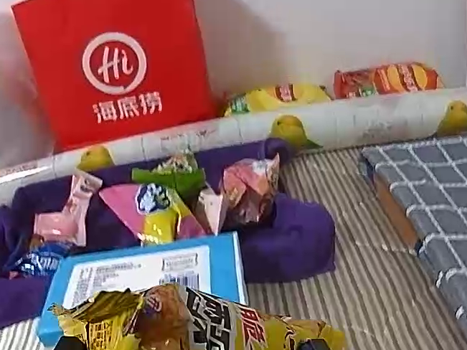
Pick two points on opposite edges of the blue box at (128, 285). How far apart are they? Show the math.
Real size ≈ 15.5 cm
Endpoints: (45, 304), (240, 261)
Size in the image = sqrt((240 - 45)^2 + (304 - 261)^2) = 200 px
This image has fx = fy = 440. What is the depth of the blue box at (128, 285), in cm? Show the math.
Distance = focal length * real size / size in the image = 440 * 15.5 / 200 = 34.1 cm
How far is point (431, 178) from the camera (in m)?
0.41
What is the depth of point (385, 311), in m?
0.33
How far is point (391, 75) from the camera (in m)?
0.59
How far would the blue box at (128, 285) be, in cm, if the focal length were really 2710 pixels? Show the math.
Distance = focal length * real size / size in the image = 2710 * 15.5 / 200 = 210.0 cm
